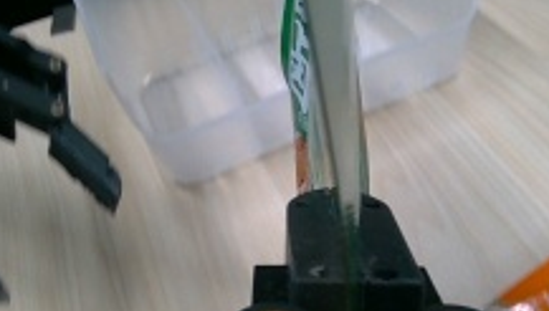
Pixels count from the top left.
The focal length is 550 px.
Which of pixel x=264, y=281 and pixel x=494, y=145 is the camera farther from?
Pixel x=494, y=145.
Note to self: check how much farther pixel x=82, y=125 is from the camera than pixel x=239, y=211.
76 millimeters.
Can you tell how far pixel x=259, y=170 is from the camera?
350 millimeters.
